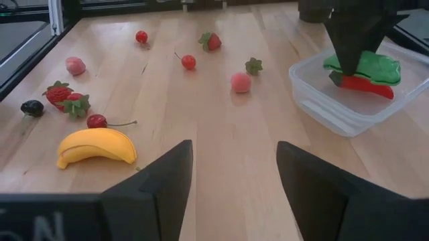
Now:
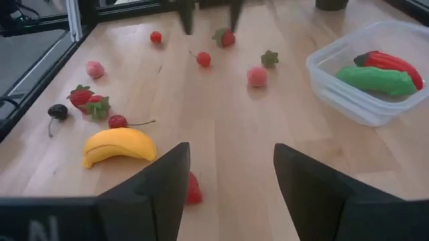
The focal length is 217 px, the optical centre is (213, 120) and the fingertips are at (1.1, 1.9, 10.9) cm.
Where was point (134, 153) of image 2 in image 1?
[112, 155]
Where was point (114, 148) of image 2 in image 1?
[91, 149]
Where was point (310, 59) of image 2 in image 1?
[292, 69]
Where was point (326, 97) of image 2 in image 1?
[306, 107]
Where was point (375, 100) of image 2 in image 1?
[351, 112]
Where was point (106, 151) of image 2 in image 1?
[83, 152]
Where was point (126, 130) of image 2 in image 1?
[105, 130]
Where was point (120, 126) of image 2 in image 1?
[99, 127]
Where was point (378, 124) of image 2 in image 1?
[352, 135]
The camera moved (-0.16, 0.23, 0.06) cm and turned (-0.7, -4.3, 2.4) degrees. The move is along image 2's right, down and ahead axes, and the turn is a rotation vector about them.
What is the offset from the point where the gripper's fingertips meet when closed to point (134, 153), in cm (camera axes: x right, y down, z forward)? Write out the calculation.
In image 1: (112, 155)
Lens distortion: small
Corrected for the turn = (112, 155) rotated by (0.7, 4.3, -2.4) degrees = (133, 155)
Parallax in y = 155 - 153 = 2 px, too small to triangulate
Depth ~ 25.4 cm
Right of the camera = (x - centre x) * depth / focal length = (134 - 213) * 25.4 / 217 = -9.2 cm
Down from the camera = (y - centre y) * depth / focal length = (153 - 120) * 25.4 / 217 = 3.9 cm
Offset = (right, down, depth) - fingertips = (-9.2, 3.9, 25.4) - (1.1, 1.9, 10.9) = (-10.3, 2.0, 14.5) cm
Between the fingers? no
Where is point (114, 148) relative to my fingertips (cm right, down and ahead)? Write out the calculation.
In image 1: (91, 149)
Lens distortion: small
Corrected for the turn = (91, 149) rotated by (0.7, 4.3, -2.4) degrees = (113, 150)
Parallax in y = 150 - 148 = 2 px, too small to triangulate
Depth ~ 25.6 cm
Right of the camera ~ -11.8 cm
Down from the camera ~ 3.4 cm
Offset = (right, down, depth) - fingertips = (-11.8, 3.4, 25.6) - (1.1, 1.9, 10.9) = (-12.9, 1.5, 14.7) cm
Between the fingers? no
